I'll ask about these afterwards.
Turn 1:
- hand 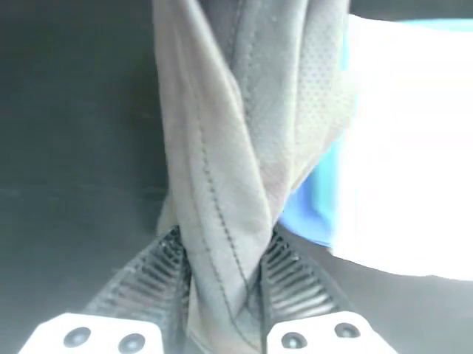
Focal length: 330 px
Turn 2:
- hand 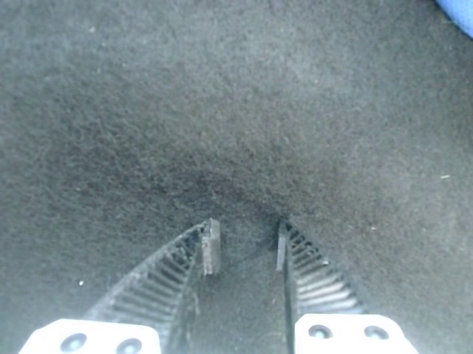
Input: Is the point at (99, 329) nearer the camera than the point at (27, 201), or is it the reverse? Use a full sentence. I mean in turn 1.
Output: Checking the point at (99, 329) against the point at (27, 201), the one with less depth is the point at (99, 329).
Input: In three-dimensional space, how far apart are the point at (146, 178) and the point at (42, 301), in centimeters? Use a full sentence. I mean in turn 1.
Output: A straight line from the point at (146, 178) to the point at (42, 301) would be 12.9 cm long.
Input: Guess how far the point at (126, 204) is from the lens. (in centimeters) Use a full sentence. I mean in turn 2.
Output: Judging by eye, the point at (126, 204) is 12.5 cm from the camera.
